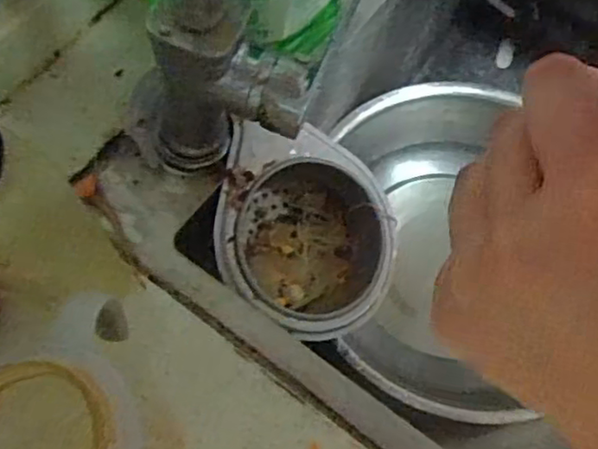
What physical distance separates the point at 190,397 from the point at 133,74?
0.725 ft

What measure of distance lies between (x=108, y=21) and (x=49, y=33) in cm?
4.3

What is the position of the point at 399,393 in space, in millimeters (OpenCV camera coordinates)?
(75, 127, 474)

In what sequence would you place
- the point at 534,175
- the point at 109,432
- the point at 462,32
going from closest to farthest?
the point at 534,175
the point at 109,432
the point at 462,32

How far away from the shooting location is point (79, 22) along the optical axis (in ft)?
1.410

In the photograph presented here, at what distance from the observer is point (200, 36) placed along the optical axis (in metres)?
0.311

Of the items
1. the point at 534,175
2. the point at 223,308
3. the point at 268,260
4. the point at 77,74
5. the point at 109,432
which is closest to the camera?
the point at 534,175

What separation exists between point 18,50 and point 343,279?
10.58 inches

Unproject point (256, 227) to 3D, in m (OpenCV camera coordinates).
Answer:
(-0.032, 0.002, 0.467)

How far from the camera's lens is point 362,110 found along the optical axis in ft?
1.862

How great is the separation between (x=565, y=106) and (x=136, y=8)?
0.372m

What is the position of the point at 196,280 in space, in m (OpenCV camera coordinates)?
(-0.062, 0.034, 0.383)

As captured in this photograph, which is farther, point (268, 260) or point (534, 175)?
point (268, 260)

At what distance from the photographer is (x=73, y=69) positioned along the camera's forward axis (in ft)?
1.395

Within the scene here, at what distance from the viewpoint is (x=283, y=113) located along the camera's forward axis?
1.108ft

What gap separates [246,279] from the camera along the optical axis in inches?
15.82

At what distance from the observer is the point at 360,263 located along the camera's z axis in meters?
0.479

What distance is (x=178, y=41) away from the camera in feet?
1.006

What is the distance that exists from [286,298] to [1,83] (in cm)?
23.9

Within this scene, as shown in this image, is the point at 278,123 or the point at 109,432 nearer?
the point at 109,432

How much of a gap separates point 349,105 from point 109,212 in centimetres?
25.1

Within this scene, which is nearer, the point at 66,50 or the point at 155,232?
the point at 155,232

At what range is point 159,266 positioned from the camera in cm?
38.2
